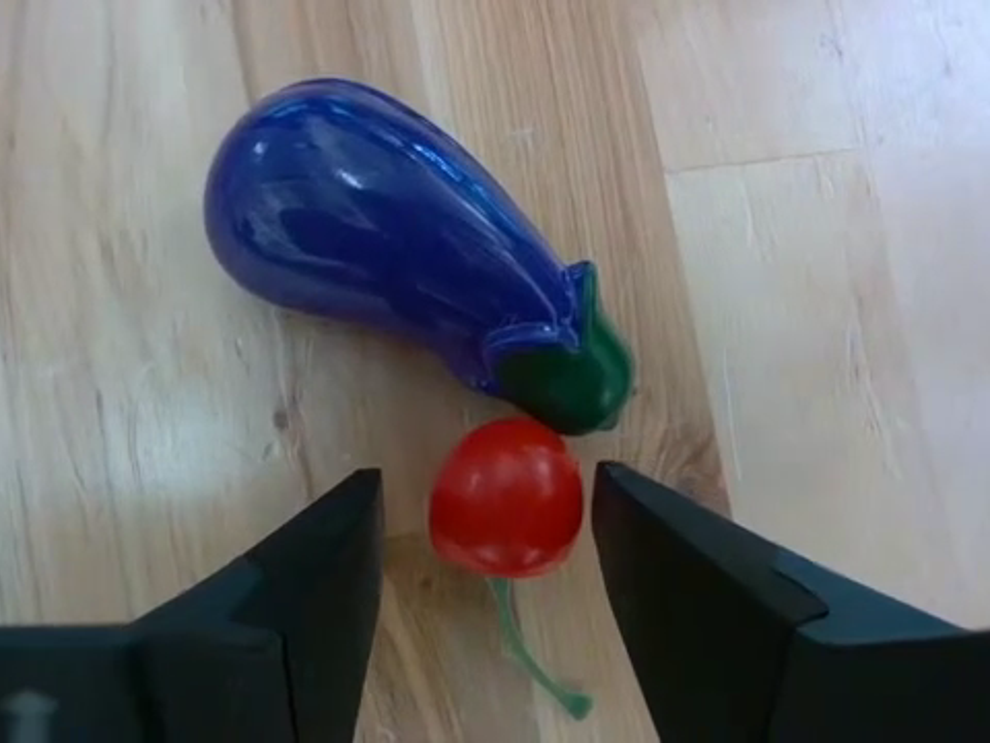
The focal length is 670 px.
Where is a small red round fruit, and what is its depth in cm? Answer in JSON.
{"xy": [506, 502], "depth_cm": 9.9}
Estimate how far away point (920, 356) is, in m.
0.13
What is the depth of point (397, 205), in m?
0.10
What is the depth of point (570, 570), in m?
0.12
